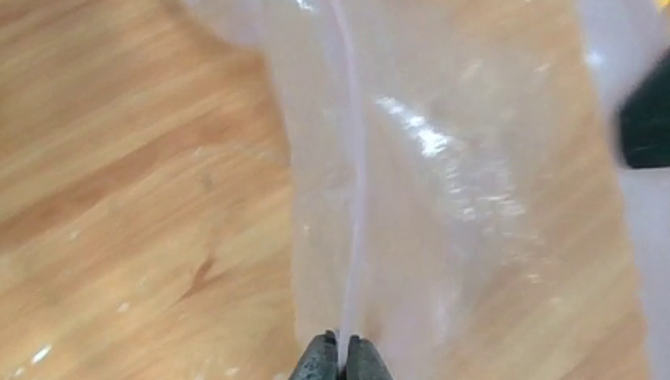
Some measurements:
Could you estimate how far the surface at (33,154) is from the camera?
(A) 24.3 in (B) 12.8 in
(B) 12.8 in
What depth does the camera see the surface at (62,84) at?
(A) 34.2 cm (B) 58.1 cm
(A) 34.2 cm
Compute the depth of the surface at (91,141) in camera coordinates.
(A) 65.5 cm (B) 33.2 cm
(B) 33.2 cm
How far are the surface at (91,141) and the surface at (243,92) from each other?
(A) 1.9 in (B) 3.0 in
(B) 3.0 in
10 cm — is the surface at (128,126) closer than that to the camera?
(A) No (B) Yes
(A) No
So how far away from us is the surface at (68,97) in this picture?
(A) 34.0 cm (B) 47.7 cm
(A) 34.0 cm
